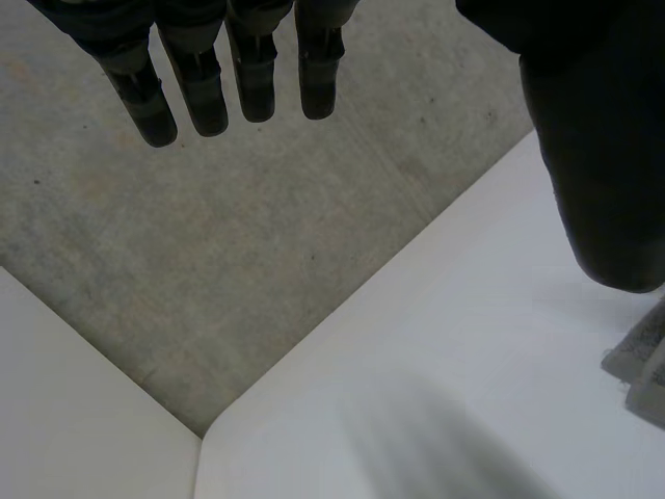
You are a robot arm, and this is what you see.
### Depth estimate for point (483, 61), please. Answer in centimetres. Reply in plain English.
By my estimate, point (483, 61) is 73.3 centimeters from the camera.

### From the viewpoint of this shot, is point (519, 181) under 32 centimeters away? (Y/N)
N

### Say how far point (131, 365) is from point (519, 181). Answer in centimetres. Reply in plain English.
The segment joining point (131, 365) and point (519, 181) has a length of 69.5 centimeters.

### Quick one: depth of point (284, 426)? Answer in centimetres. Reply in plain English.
Point (284, 426) sits 52.9 centimeters from the camera.

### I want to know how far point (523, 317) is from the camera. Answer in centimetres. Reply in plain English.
The distance from the camera to point (523, 317) is 40.0 centimeters.

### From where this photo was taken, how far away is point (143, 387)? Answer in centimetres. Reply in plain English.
The distance from the camera to point (143, 387) is 67.9 centimeters.

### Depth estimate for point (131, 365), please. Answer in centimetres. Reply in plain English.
In this image, the depth of point (131, 365) is roughly 67.0 centimeters.

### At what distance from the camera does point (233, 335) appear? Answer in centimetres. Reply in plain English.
The distance from the camera to point (233, 335) is 70.3 centimeters.

